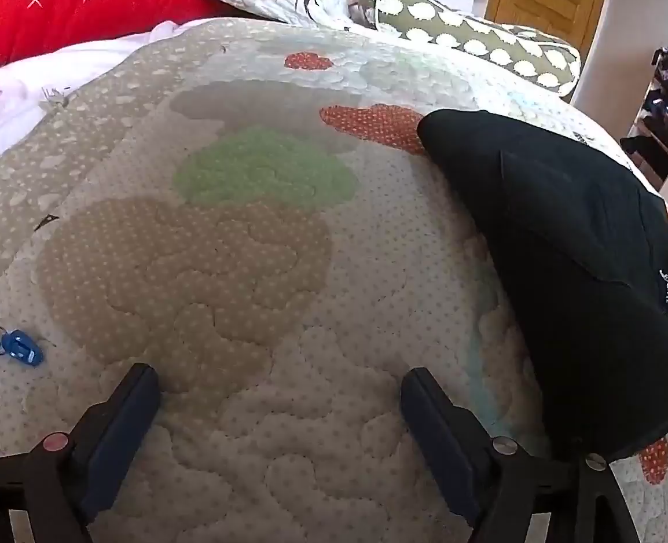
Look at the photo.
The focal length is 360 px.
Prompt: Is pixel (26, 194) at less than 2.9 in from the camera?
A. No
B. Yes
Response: A. No

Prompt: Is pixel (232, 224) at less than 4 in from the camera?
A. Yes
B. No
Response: B. No

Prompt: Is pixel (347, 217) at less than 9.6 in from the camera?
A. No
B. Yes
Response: B. Yes

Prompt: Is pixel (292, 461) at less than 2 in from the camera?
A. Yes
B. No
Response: B. No

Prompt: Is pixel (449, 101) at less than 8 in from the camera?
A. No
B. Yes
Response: A. No

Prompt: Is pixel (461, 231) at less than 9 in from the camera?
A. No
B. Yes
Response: B. Yes

